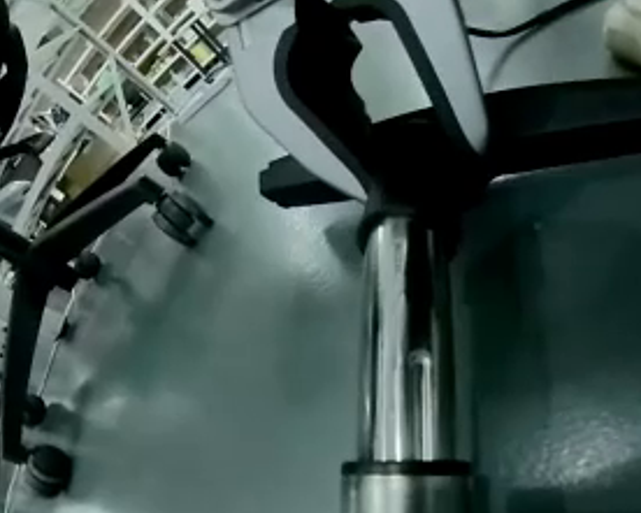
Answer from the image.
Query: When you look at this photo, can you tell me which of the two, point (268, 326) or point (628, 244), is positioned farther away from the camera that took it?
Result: Point (268, 326).
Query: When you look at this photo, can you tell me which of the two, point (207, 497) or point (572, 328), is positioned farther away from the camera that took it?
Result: Point (207, 497).
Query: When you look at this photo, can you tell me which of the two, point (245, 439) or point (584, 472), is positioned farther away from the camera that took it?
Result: Point (245, 439).
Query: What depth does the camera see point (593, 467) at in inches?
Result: 3.5 inches.
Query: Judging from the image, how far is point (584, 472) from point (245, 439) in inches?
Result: 7.5 inches.
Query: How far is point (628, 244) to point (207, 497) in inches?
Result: 11.3 inches.
